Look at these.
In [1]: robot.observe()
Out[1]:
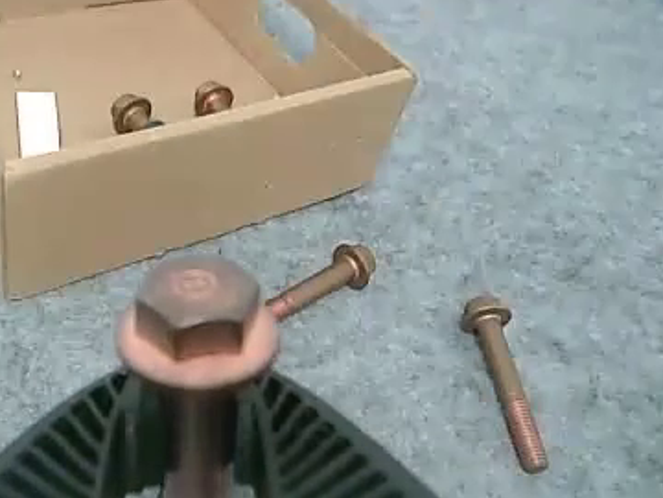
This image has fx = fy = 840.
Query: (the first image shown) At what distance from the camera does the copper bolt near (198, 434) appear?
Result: Approximately 117 millimetres
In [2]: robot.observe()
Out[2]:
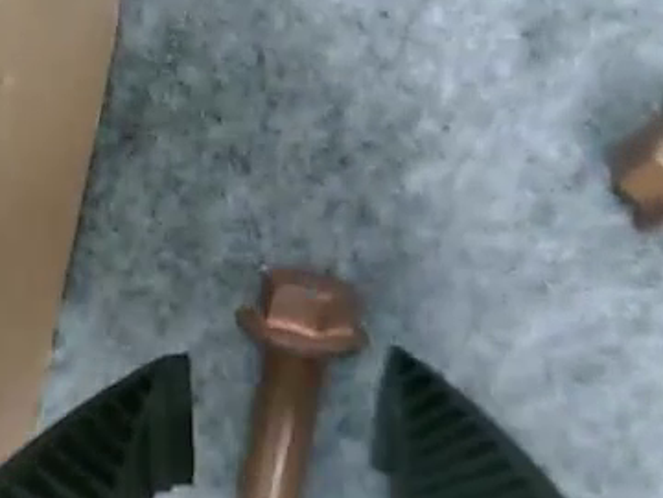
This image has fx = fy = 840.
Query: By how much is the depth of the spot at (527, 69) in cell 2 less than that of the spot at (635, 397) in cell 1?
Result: 216 millimetres
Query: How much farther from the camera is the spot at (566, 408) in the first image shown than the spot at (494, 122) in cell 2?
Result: 194 millimetres
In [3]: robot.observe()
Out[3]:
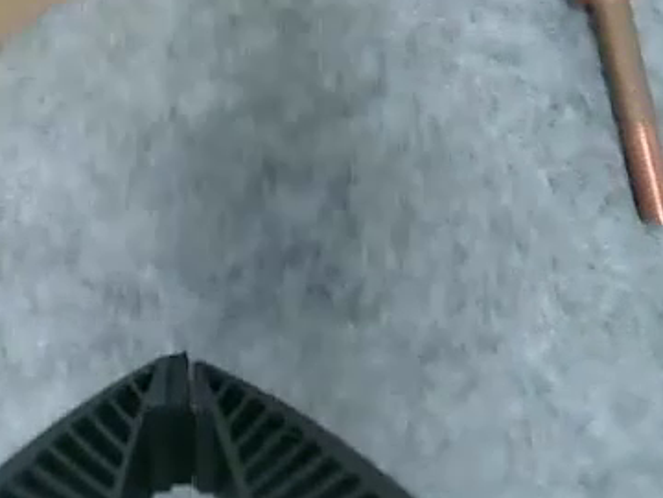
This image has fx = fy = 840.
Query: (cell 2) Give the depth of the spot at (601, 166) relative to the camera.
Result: Approximately 128 millimetres
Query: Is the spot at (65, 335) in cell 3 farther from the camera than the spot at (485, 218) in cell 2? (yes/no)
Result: Yes
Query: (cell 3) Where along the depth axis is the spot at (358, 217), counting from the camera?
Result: Approximately 211 millimetres
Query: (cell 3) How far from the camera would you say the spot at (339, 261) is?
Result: Approximately 210 millimetres
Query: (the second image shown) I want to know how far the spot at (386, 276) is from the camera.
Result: Approximately 132 millimetres
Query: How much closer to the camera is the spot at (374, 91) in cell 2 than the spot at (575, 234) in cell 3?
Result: 90 millimetres
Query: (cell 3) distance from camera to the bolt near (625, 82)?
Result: Approximately 216 millimetres
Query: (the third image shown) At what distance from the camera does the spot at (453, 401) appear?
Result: Approximately 215 millimetres
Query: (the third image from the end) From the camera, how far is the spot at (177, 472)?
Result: Approximately 122 millimetres
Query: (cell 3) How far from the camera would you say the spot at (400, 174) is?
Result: Approximately 213 millimetres
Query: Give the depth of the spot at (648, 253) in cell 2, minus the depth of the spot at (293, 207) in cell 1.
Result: -236 millimetres
